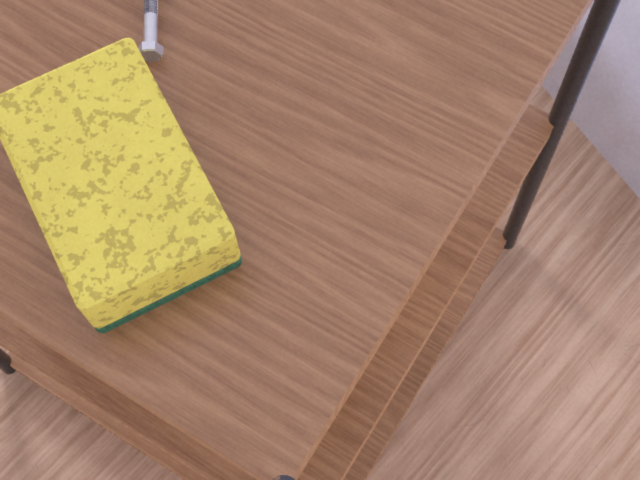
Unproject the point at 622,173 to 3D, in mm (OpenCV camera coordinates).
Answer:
(254, -56, 859)

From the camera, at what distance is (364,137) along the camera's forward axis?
0.419m

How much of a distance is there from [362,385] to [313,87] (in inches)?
8.54

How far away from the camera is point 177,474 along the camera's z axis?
2.517ft

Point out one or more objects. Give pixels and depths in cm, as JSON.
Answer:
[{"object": "sponge", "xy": [115, 186], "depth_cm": 37.6}]

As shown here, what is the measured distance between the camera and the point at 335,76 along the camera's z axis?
0.429m

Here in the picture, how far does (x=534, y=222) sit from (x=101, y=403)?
1.371 feet

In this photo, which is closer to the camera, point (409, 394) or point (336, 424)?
point (336, 424)

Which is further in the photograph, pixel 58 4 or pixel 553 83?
pixel 553 83

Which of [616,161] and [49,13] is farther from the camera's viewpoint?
[616,161]

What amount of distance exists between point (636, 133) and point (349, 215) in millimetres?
468

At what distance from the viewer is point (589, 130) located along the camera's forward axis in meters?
0.868

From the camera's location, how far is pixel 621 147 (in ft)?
2.744

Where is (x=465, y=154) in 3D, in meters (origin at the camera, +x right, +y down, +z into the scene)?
(0.059, -0.035, 0.415)

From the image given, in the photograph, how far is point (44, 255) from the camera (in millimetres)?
403

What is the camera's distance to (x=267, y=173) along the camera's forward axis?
1.358ft

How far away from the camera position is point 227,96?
0.427 meters

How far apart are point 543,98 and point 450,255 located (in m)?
0.332
